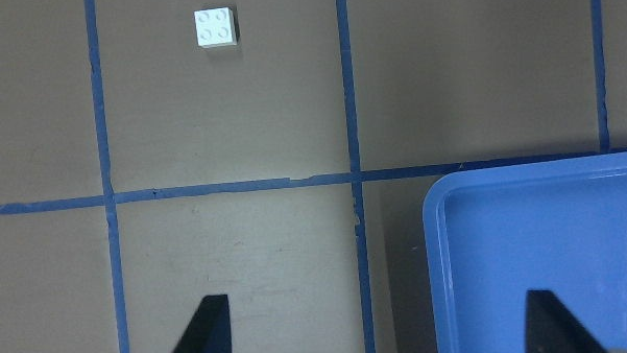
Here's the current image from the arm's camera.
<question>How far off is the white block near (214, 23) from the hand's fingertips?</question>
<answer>Approximately 34.8cm.</answer>
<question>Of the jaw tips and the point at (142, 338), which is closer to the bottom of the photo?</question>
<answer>The point at (142, 338).</answer>
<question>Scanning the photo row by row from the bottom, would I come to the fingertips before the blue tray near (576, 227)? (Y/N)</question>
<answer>Y.</answer>
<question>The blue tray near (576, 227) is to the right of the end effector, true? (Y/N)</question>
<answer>Y.</answer>
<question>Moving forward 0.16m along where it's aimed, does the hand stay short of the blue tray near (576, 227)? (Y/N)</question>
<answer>Y.</answer>
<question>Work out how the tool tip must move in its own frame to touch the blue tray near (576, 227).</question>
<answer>21.6cm right; 7.1cm down; 30.1cm forward.</answer>
